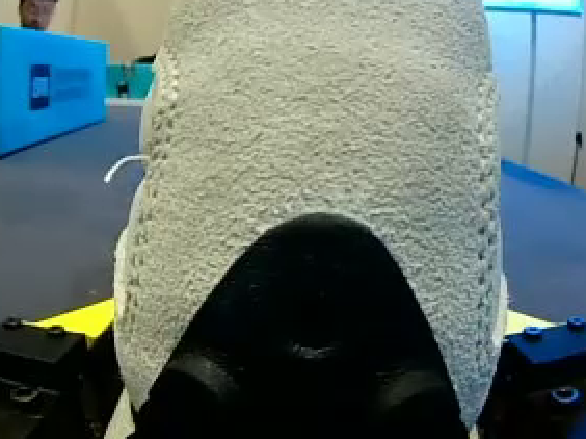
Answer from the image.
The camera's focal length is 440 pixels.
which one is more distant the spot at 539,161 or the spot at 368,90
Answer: the spot at 539,161
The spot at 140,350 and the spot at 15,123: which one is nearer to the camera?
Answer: the spot at 140,350
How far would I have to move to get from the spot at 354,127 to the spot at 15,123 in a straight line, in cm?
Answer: approx. 48 centimetres
